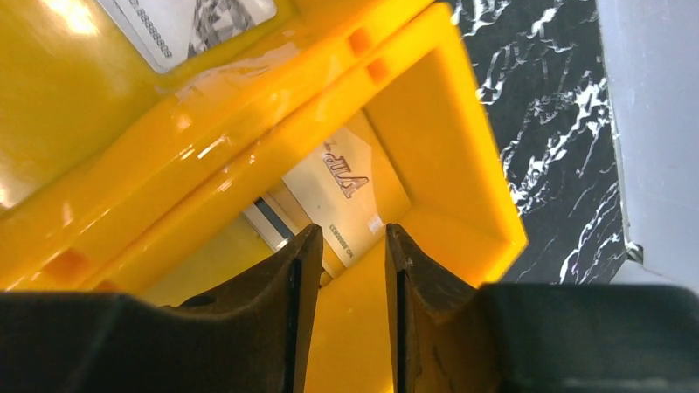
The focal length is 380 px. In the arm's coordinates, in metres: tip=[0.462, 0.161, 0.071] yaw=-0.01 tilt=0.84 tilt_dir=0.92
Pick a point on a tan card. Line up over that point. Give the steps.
Tan card: pixel (336, 196)
Spot straight below the gripper: (303, 206)
Gap right in the image ≈ 0.018 m
Gap up in the image ≈ 0.002 m
Image right, in the arm's axes = (cos(yaw), sin(yaw)) = (cos(-0.01), sin(-0.01)) = (1.000, -0.010)
Image up, in the arm's axes = (-sin(yaw), cos(yaw)) = (0.010, 1.000)
Move = gap right × image right + gap up × image up = 0.018 × (1.000, -0.010) + 0.002 × (0.010, 1.000) = (0.018, 0.002) m
Target = tip + move = (0.462, 0.161) + (0.018, 0.002) = (0.480, 0.163) m
Length of the move = √(0.018² + 0.002²) = 0.018 m
Already lined up (within 0.02 m)? 0.018 < 0.02, so yes
